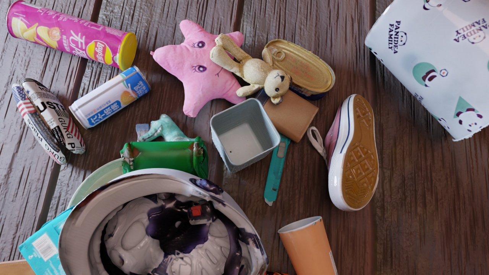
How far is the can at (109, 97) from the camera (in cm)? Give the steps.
Edge pixels: (75, 118), (143, 76)
Real size ≈ 14.2 cm
Apparent size = √((143 − 75)² + (118 − 76)²) = 80 px
Focal length ≈ 350 px
Distance = focal length × real size / apparent size = 350 × 14.2 / 80 = 62.1 cm
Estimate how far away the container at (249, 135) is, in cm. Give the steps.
Edge pixels: (216, 148), (270, 119)
Real size ≈ 10.5 cm
Apparent size = √((270 − 216)² + (148 − 119)²) = 61 px
Distance = focal length × real size / apparent size = 350 × 10.5 / 61 = 60.2 cm
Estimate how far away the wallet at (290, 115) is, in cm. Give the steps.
Edge pixels: (256, 94), (309, 126)
Real size ≈ 11.6 cm
Apparent size = √((309 − 256)² + (126 − 94)²) = 62 px
Distance = focal length × real size / apparent size = 350 × 11.6 / 62 = 65.5 cm
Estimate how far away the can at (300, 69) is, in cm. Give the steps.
Edge pixels: (266, 44), (327, 91)
Real size ≈ 15.0 cm
Apparent size = √((327 − 266)² + (91 − 44)²) = 77 px
Distance = focal length × real size / apparent size = 350 × 15.0 / 77 = 68.2 cm
